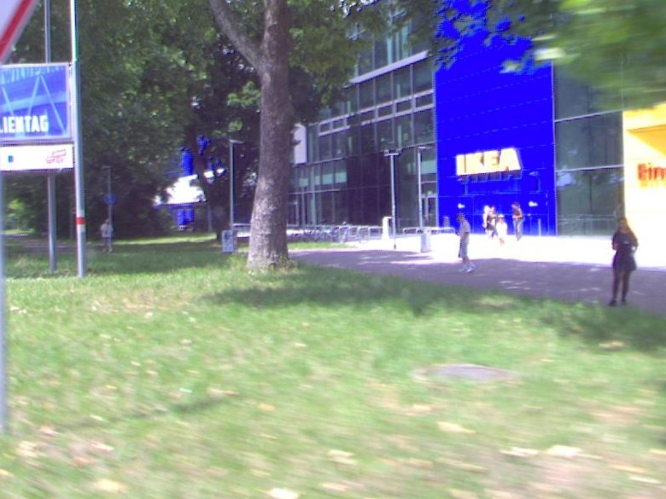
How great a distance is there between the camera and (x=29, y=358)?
734 cm

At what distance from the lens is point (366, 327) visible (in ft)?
30.8

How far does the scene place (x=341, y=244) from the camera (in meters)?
39.4

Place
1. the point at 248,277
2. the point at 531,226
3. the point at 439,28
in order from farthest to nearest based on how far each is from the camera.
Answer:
the point at 531,226 > the point at 248,277 > the point at 439,28

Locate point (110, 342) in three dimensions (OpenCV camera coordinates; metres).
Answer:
(-2.10, 0.84, 8.01)

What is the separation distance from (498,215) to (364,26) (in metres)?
18.0

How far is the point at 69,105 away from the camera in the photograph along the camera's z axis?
683 inches

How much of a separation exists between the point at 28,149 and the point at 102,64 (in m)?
11.9

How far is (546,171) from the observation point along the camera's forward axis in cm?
3868

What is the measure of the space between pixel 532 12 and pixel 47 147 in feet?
35.9

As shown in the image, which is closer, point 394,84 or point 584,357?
point 584,357

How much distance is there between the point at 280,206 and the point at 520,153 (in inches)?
975

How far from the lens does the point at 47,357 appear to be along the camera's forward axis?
742cm

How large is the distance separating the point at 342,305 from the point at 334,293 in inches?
65.9

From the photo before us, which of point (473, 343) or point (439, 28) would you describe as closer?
point (473, 343)

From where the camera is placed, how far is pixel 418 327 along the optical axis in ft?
30.5

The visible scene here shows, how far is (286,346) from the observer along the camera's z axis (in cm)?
776

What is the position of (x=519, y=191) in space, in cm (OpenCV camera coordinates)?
(917, -274, 4081)

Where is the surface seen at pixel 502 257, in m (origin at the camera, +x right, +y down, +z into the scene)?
(5.80, 0.25, 28.56)

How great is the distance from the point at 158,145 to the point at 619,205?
22.3 m

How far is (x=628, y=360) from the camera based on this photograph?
7783mm

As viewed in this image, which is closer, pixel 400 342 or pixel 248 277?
pixel 400 342

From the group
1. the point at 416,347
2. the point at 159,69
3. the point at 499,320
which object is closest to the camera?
the point at 416,347
